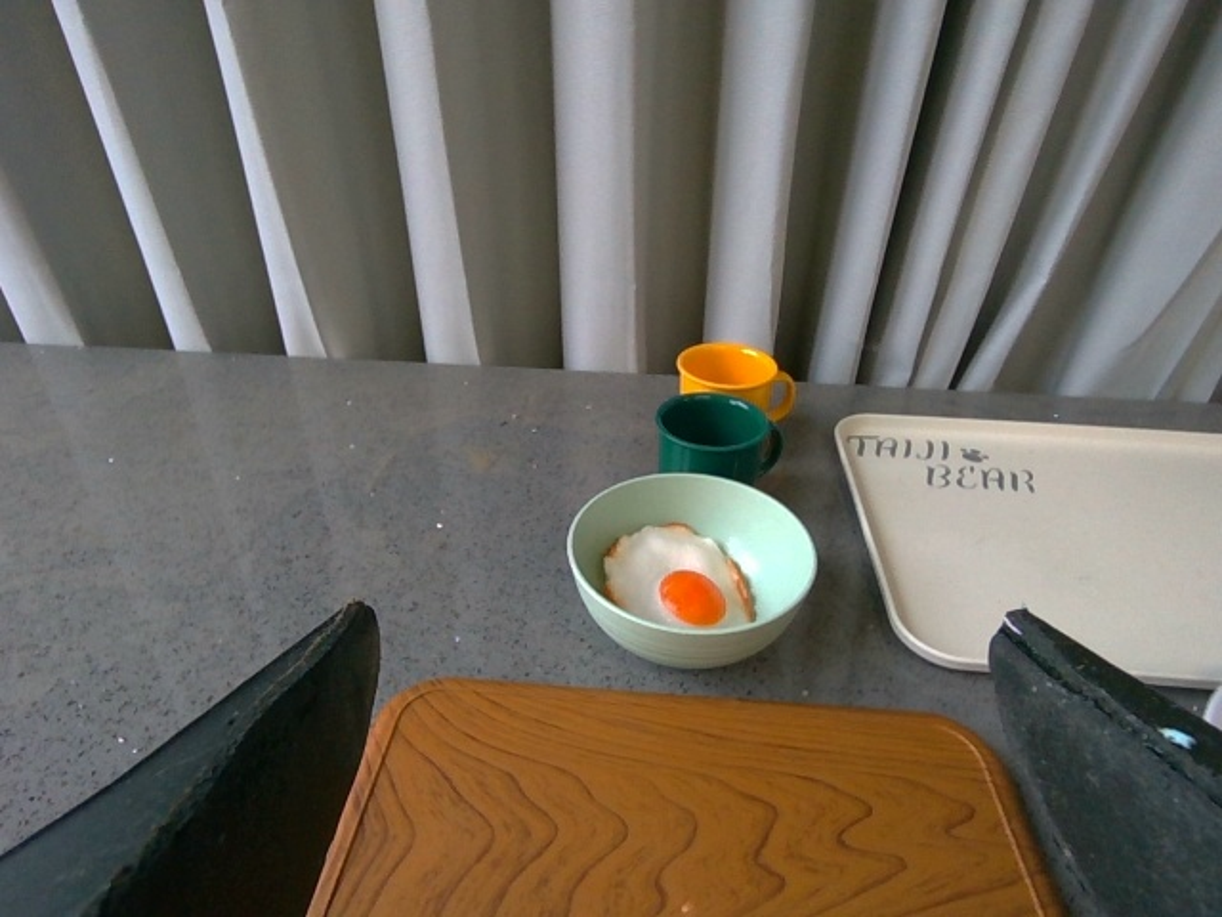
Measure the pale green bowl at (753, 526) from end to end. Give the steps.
Actual size ≈ 12.3 cm
Opposite edges: (571, 571), (814, 571)
Apparent size = 814 - 571 = 243 px
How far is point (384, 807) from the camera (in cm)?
31.8
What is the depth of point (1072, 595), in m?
0.448
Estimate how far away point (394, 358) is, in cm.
75.4
